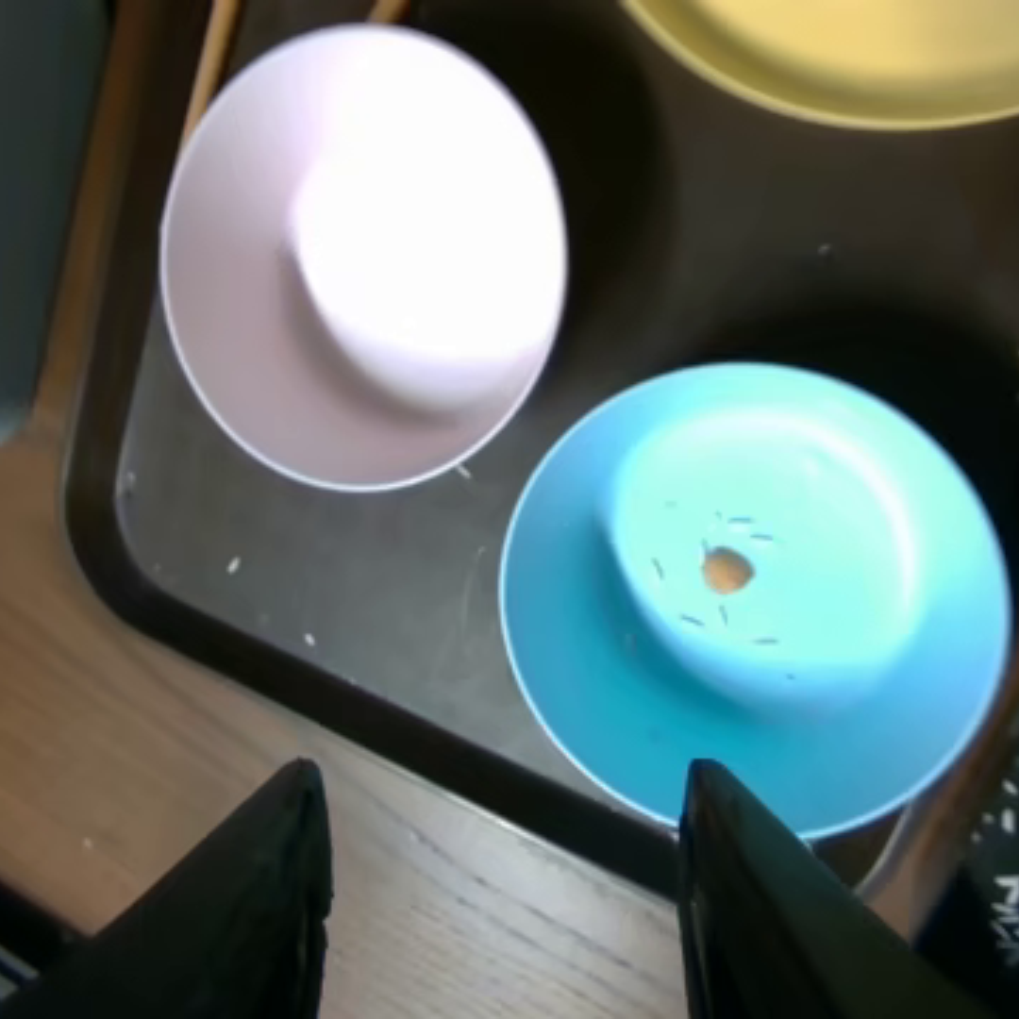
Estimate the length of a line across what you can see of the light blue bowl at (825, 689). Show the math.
Real size ≈ 11.9 cm
Edge pixels: (502, 601), (1009, 601)
Size in pixels = 1009 - 502 = 507 px
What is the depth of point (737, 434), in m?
0.253
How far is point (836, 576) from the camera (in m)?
0.254
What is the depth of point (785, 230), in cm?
24.8
